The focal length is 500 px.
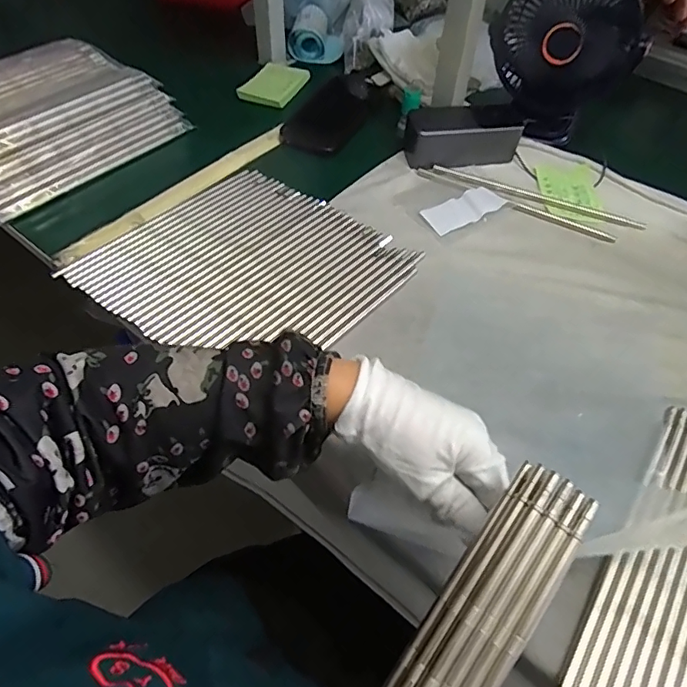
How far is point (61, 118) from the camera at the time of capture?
54.1 centimetres

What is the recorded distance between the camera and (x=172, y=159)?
63.4 cm

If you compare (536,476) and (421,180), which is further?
(421,180)

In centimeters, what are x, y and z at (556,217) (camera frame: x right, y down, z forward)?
(23.6, -14.0, 55.1)

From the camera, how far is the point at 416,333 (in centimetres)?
44.7

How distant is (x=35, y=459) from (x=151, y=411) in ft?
0.186

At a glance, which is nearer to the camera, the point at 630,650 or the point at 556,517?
the point at 556,517

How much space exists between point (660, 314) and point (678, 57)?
56.1 centimetres

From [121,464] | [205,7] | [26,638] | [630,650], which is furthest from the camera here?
[205,7]

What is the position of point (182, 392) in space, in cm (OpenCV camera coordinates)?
(-8.6, 2.6, 26.7)

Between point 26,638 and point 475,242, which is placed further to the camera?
point 475,242

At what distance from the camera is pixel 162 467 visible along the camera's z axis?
28.9cm

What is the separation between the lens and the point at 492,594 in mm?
225

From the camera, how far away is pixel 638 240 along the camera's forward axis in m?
0.537

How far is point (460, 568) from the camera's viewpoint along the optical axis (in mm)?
244

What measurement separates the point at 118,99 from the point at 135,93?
0.024 meters

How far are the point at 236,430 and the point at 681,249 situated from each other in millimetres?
515

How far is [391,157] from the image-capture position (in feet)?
2.004

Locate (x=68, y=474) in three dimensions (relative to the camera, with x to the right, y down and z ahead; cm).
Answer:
(-14.1, 6.7, 25.4)

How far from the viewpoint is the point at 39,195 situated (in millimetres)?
546

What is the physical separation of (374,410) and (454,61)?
0.479 metres

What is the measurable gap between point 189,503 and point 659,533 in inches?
22.08

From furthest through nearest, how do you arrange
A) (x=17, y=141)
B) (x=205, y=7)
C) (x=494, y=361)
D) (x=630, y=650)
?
(x=205, y=7)
(x=17, y=141)
(x=494, y=361)
(x=630, y=650)
